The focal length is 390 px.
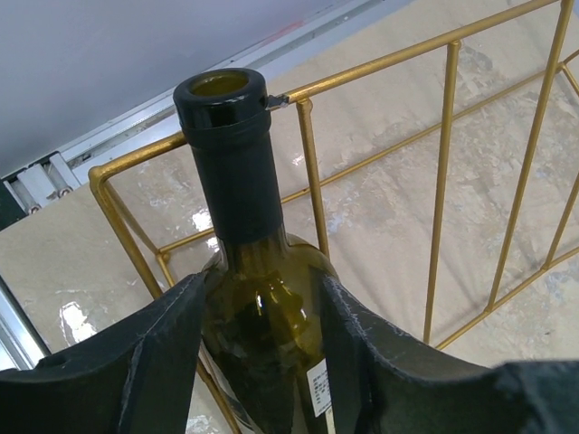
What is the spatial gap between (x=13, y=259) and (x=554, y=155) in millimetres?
557

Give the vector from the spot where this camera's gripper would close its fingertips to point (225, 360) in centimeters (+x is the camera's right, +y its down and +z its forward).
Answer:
(-1.5, 3.2, 0.7)

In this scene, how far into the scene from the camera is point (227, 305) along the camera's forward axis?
0.495 feet

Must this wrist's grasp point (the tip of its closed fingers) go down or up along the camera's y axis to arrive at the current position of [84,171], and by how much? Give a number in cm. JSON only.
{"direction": "up", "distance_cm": 6.7}

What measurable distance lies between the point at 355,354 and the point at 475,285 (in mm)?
359

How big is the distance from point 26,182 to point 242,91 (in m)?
0.302

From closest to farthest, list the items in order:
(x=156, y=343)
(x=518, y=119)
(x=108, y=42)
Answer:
(x=156, y=343), (x=108, y=42), (x=518, y=119)

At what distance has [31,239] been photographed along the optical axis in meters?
0.312

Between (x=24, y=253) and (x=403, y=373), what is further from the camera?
(x=24, y=253)

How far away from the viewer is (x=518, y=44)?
475 millimetres

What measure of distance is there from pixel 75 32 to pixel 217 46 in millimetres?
152

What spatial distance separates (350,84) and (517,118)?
205 mm

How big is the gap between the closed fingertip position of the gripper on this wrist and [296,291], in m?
0.014

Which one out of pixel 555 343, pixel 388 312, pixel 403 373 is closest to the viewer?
pixel 403 373

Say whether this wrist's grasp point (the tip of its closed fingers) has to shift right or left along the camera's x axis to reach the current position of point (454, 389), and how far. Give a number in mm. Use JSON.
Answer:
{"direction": "right", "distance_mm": 29}

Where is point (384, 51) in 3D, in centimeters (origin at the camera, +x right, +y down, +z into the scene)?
(10.4, -18.1, 42.8)

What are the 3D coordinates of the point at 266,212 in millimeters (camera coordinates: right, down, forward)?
(-8, -2, 140)

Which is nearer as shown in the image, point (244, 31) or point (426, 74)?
point (244, 31)

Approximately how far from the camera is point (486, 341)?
38.1cm

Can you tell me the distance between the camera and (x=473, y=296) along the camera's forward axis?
0.388 m

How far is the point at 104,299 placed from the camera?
1.033 ft

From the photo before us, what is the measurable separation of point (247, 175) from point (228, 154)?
0.010m

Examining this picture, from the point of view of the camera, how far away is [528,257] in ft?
1.353

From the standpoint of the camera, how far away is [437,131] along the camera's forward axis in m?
0.421

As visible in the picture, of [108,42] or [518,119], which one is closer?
[108,42]

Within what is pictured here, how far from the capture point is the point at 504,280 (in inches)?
15.73

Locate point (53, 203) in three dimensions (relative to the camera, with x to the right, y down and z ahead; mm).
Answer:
(-199, -11, 322)
